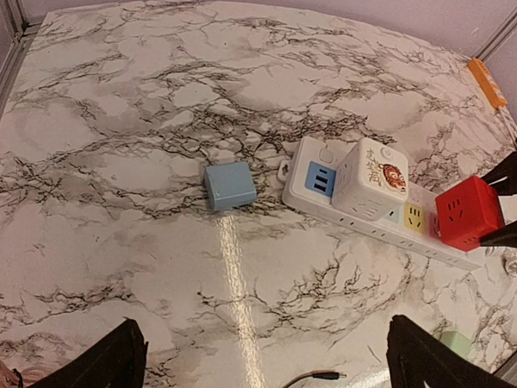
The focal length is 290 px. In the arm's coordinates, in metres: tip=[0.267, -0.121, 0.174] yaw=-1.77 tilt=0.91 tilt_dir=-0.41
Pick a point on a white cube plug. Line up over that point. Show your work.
White cube plug: pixel (371, 184)
Going straight down, the gripper lands at: (219, 326)
Gap right in the image ≈ 0.116 m
Gap up in the image ≈ 0.111 m
Image right, in the arm's axes = (cos(yaw), sin(yaw)) = (cos(-1.77), sin(-1.77)) = (-0.198, -0.980)
Image up, in the arm's axes = (-sin(yaw), cos(yaw)) = (0.980, -0.198)
Move = gap right × image right + gap up × image up = 0.116 × (-0.198, -0.980) + 0.111 × (0.980, -0.198) = (0.086, -0.136) m
Goal = tip + move = (0.267, -0.121) + (0.086, -0.136) = (0.353, -0.257) m
Distance to move = √(0.086² + (-0.136)²) = 0.161 m
Lined up already (within 0.02 m)? 0.161 ≥ 0.02, so no
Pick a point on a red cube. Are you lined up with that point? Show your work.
Red cube: pixel (469, 209)
Going straight down, the gripper lands at: (219, 326)
Gap right in the image ≈ 0.235 m
Gap up in the image ≈ 0.092 m
Image right, in the arm's axes = (cos(yaw), sin(yaw)) = (cos(-1.77), sin(-1.77)) = (-0.198, -0.980)
Image up, in the arm's axes = (-sin(yaw), cos(yaw)) = (0.980, -0.198)
Move = gap right × image right + gap up × image up = 0.235 × (-0.198, -0.980) + 0.092 × (0.980, -0.198) = (0.044, -0.249) m
Goal = tip + move = (0.267, -0.121) + (0.044, -0.249) = (0.311, -0.370) m
Distance to move = √(0.044² + (-0.249)²) = 0.253 m
Lined up (within 0.02 m)? 0.253 ≥ 0.02, so no
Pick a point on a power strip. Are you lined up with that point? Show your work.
Power strip: pixel (409, 228)
Going straight down, the gripper lands at: (219, 326)
Gap right in the image ≈ 0.207 m
Gap up in the image ≈ 0.095 m
Image right, in the arm's axes = (cos(yaw), sin(yaw)) = (cos(-1.77), sin(-1.77)) = (-0.198, -0.980)
Image up, in the arm's axes = (-sin(yaw), cos(yaw)) = (0.980, -0.198)
Move = gap right × image right + gap up × image up = 0.207 × (-0.198, -0.980) + 0.095 × (0.980, -0.198) = (0.052, -0.222) m
Goal = tip + move = (0.267, -0.121) + (0.052, -0.222) = (0.319, -0.343) m
Distance to move = √(0.052² + (-0.222)²) = 0.228 m
Lined up (within 0.02 m)? 0.228 ≥ 0.02, so no
